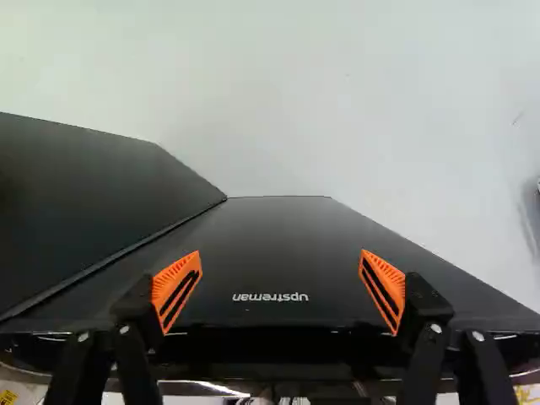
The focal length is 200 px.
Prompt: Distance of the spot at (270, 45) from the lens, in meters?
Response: The spot at (270, 45) sits about 0.813 m away.

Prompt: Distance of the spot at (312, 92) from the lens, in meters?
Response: The spot at (312, 92) sits about 0.843 m away.

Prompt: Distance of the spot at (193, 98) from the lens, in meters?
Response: The spot at (193, 98) sits about 0.855 m away.

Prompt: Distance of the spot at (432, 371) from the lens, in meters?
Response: The spot at (432, 371) sits about 0.084 m away.

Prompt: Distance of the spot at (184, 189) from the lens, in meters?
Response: The spot at (184, 189) sits about 0.660 m away.

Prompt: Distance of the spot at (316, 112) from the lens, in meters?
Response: The spot at (316, 112) sits about 0.858 m away.

